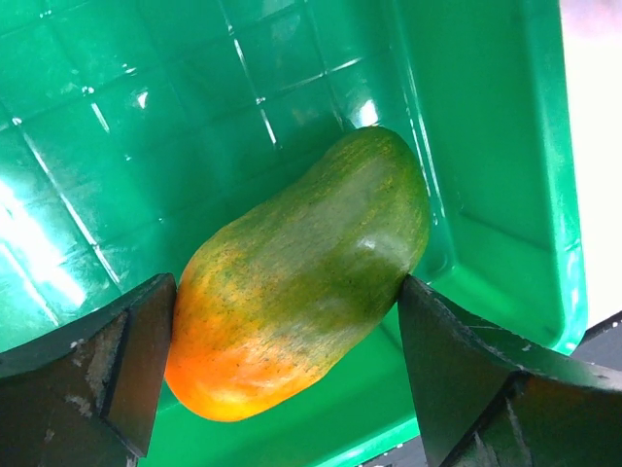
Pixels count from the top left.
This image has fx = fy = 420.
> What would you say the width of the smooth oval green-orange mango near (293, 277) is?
about 2.1 inches
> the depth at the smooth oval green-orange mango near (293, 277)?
about 4.8 inches
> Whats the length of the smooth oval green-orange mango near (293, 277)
about 4.1 inches
